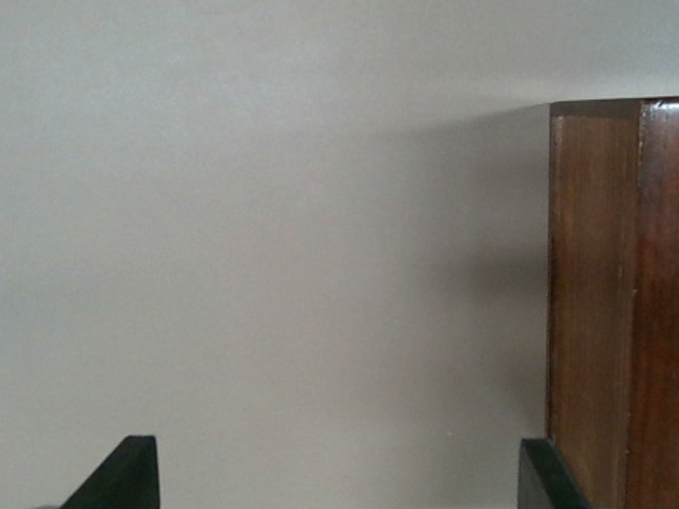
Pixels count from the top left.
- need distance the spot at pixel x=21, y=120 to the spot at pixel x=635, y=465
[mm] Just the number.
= 590
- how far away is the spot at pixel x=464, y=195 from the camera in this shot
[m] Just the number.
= 0.564
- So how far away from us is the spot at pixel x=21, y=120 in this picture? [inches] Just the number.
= 23.2
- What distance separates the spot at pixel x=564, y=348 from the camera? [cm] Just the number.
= 52.7
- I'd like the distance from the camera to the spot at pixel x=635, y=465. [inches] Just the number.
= 15.0
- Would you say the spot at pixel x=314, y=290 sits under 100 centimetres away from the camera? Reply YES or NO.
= YES
